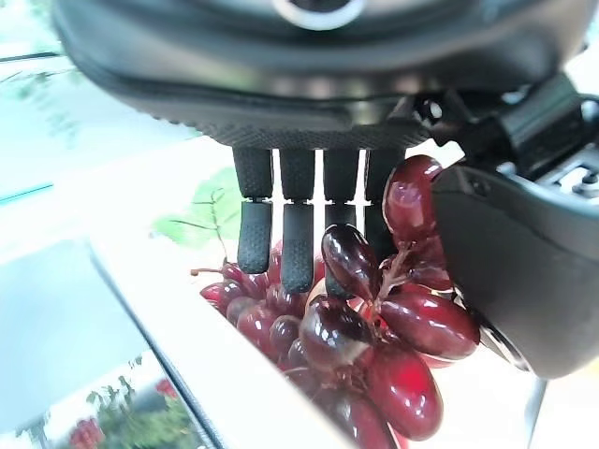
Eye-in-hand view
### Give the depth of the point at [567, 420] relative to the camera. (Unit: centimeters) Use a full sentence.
The camera is separated from the point at [567, 420] by 16.0 centimeters.

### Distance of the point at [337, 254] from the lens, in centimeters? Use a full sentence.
The point at [337, 254] sits 10.3 centimeters from the camera.

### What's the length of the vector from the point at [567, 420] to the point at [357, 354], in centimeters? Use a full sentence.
The segment joining the point at [567, 420] and the point at [357, 354] has a length of 16.6 centimeters.

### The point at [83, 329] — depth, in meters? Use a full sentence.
The z-distance from the camera to the point at [83, 329] is 0.268 meters.

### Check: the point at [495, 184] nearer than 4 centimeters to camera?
No

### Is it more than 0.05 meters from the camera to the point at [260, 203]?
Yes

